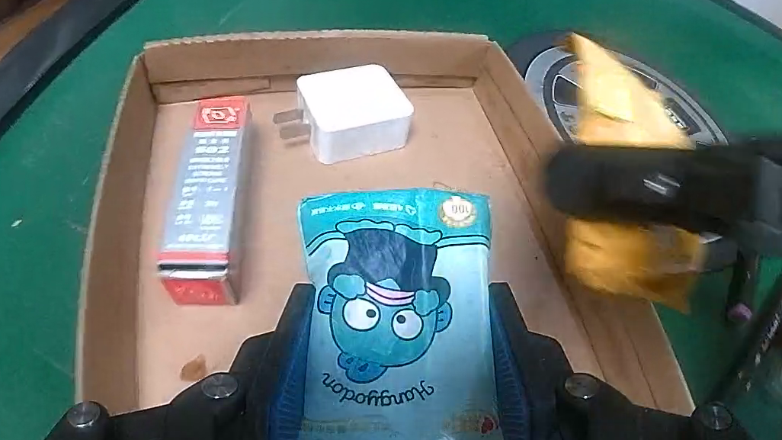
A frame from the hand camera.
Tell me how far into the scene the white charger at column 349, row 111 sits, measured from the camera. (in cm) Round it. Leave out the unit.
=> 22
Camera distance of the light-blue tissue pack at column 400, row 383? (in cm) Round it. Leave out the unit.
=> 10
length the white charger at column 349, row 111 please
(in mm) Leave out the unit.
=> 68
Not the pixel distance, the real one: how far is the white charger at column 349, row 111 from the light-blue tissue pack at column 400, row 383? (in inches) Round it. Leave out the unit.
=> 6
